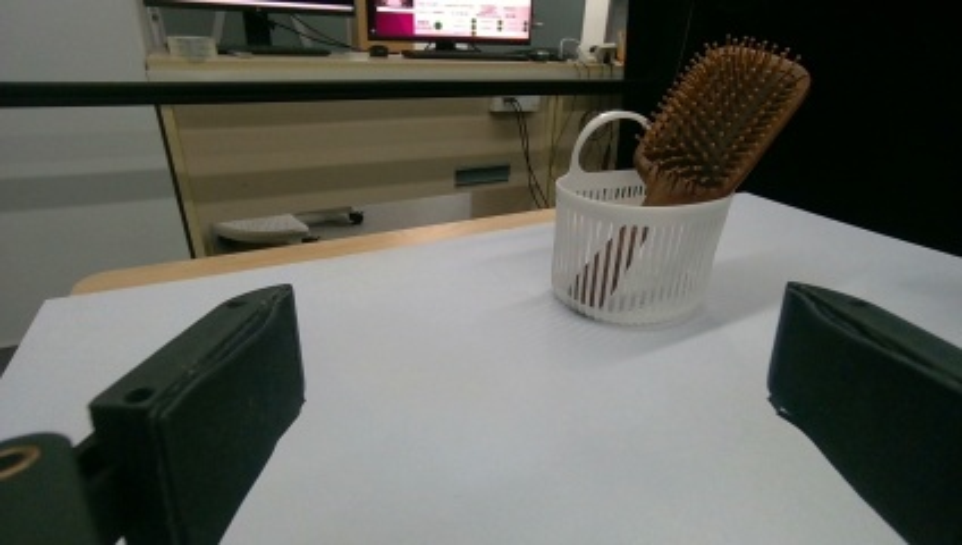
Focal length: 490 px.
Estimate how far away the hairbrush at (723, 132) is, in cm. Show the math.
True size ≈ 8.4 cm
Opposite edges: (668, 91), (759, 159)
Size in pixels = √((759 - 668)² + (159 - 91)²) = 114 px
Depth = focal length · true size / size in pixels = 490 · 8.4 / 114 = 36.1 cm
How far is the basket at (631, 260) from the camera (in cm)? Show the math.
True size ≈ 11.9 cm
Opposite edges: (557, 199), (716, 245)
Size in pixels = √((716 - 557)² + (245 - 199)²) = 166 px
Depth = focal length · true size / size in pixels = 490 · 11.9 / 166 = 35.1 cm
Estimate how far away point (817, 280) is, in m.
0.448
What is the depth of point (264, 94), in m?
1.017
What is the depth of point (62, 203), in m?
1.119
